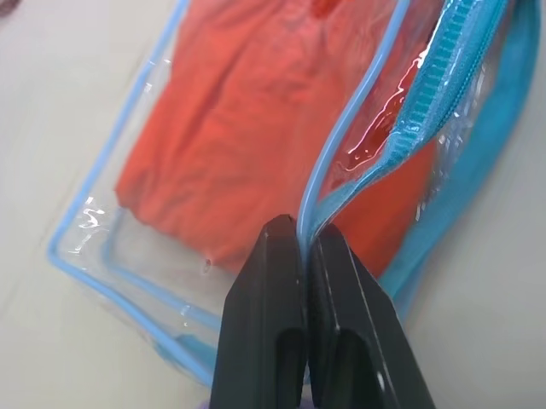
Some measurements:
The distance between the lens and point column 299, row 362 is 0.061 m.
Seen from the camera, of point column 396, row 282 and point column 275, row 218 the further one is point column 396, row 282.
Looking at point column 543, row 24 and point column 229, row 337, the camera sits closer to point column 229, row 337.
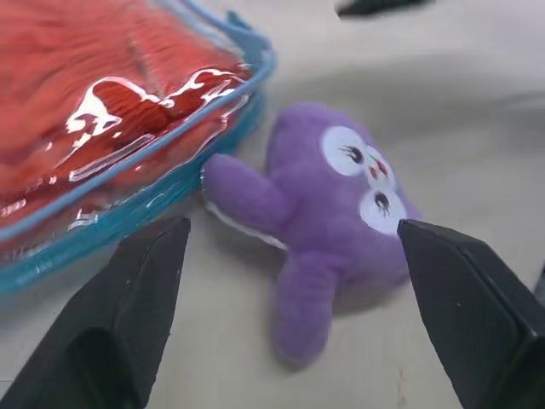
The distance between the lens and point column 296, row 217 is 0.141 m.
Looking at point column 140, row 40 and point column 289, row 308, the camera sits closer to point column 289, row 308.
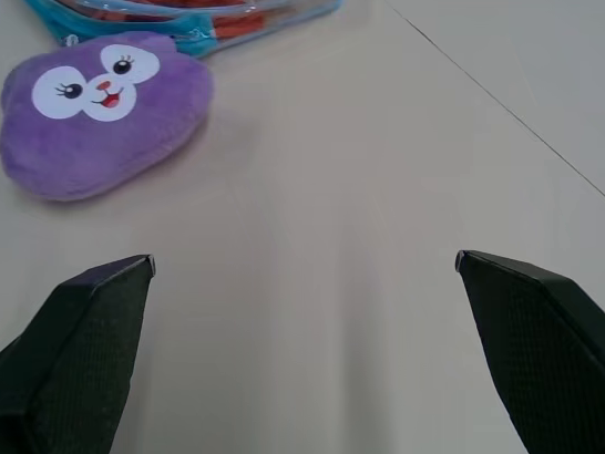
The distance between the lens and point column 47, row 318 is 0.066 m.
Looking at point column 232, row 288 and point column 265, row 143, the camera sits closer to point column 232, row 288.
